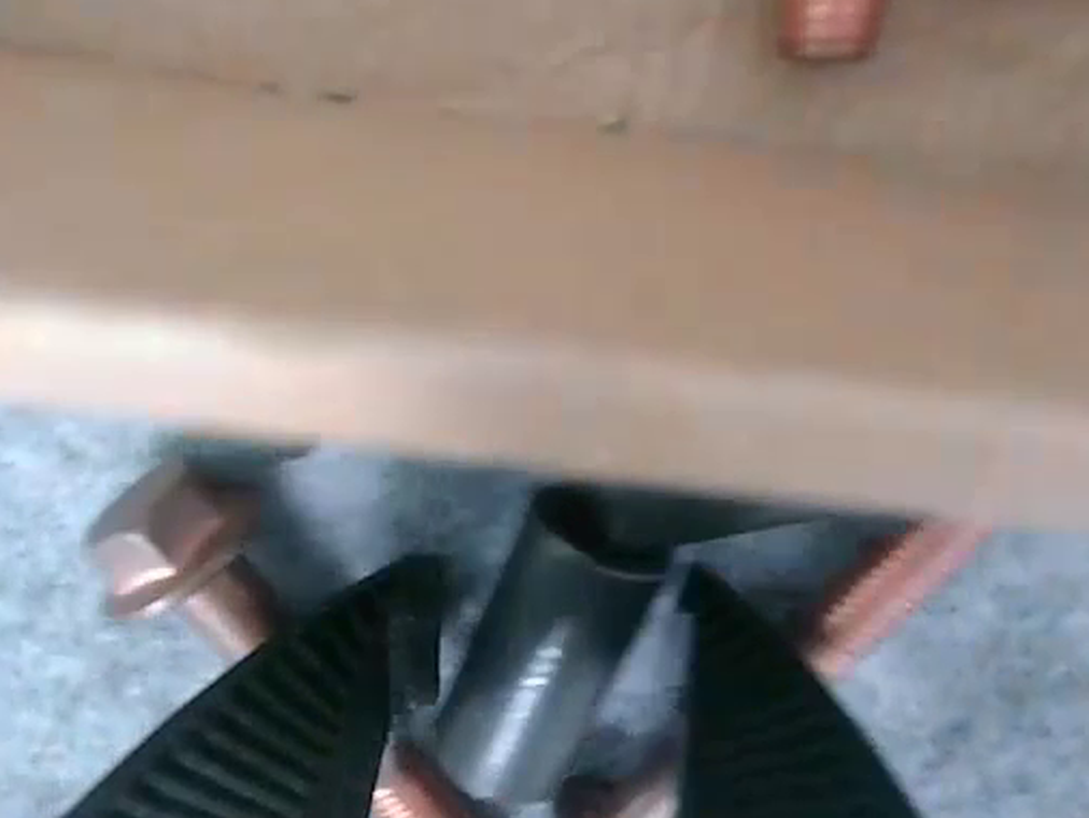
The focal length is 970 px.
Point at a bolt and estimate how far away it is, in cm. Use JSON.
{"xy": [164, 543], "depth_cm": 9.8}
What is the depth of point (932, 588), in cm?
10.5
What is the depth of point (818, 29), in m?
0.080
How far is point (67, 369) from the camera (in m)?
0.041
